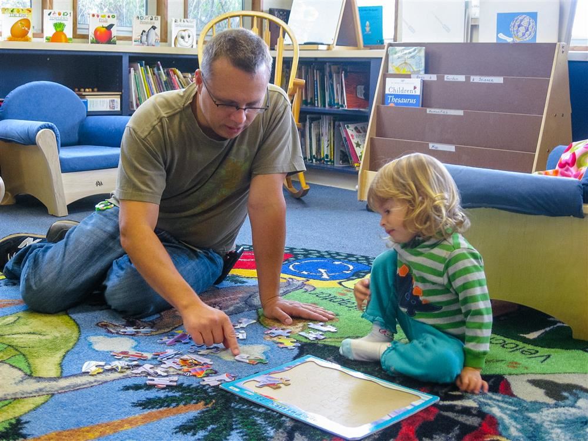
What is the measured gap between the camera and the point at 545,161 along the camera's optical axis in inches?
145

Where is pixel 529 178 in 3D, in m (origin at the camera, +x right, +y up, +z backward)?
(0.67, 0.12, -2.03)

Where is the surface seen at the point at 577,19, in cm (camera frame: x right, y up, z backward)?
(172, 123, -438)

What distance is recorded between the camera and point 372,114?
14.2 ft

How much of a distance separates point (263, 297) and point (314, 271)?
25.0 inches

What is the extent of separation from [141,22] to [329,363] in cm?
378

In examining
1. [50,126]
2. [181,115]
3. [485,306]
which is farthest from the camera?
[50,126]

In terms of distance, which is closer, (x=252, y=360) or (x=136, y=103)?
(x=252, y=360)

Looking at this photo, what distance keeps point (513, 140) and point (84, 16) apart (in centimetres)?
303

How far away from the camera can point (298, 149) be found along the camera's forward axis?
2.21m

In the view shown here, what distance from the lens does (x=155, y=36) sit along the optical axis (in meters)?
5.05

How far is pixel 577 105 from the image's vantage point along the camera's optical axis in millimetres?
3600

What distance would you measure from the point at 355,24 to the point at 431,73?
0.88m

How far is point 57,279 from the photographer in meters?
2.20

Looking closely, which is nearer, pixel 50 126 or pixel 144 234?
pixel 144 234

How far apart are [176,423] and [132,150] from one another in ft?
2.63

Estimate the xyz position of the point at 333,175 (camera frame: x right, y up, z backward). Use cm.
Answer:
(29, 33, -530)

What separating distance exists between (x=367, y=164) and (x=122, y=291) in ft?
8.29

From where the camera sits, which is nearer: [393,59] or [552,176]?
[552,176]

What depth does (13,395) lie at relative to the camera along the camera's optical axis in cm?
161

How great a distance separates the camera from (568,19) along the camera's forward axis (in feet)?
12.9

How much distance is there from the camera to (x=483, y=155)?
3842 mm

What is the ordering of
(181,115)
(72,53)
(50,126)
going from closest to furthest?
(181,115), (50,126), (72,53)
